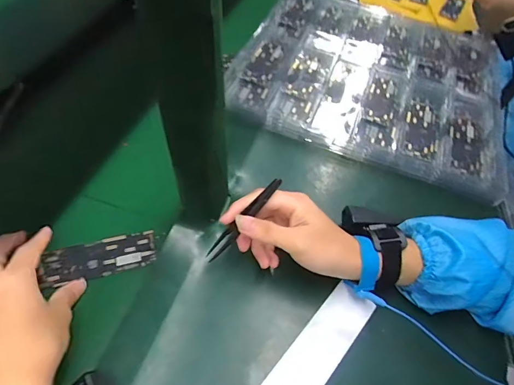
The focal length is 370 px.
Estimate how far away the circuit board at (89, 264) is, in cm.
40.8
